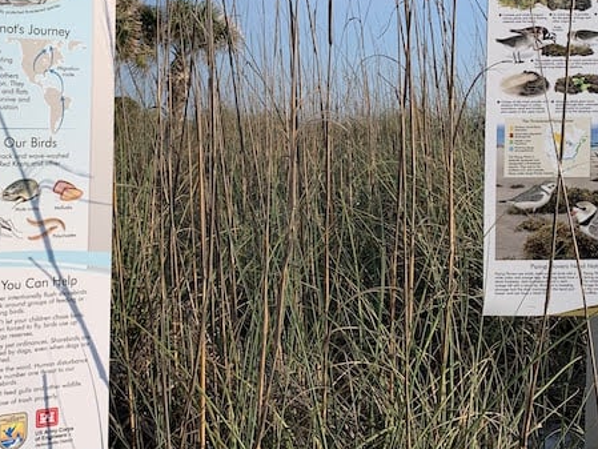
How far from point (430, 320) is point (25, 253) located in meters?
1.03

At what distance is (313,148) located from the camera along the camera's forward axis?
2.74 meters

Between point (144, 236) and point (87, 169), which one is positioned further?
point (144, 236)

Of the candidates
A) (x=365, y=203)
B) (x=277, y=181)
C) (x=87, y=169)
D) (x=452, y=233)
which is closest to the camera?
(x=87, y=169)

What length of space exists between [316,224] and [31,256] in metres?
1.27

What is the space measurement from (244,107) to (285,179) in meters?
0.23

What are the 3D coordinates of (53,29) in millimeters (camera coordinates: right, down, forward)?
(-386, -306, 1308)

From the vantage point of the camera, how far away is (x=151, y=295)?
201 cm

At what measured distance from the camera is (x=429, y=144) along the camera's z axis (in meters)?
2.71

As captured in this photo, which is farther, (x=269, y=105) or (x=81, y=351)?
(x=269, y=105)

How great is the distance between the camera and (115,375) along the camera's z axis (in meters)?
2.12

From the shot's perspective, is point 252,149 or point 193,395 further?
point 252,149

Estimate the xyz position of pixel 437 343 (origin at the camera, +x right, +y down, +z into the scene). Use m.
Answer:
(0.40, 0.34, 2.66)

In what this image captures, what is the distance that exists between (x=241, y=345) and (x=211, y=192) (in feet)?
1.47

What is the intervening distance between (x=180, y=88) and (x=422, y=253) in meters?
1.20

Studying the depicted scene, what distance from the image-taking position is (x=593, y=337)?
2.29 m

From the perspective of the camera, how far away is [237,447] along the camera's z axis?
1.54 m

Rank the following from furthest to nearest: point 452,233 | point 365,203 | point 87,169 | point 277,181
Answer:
point 365,203, point 277,181, point 452,233, point 87,169

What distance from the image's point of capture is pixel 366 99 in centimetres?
350

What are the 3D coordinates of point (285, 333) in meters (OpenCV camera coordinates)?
(-0.04, 0.26, 2.13)

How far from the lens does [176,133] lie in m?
1.85

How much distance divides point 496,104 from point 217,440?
102cm

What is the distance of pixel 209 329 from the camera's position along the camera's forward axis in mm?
2085
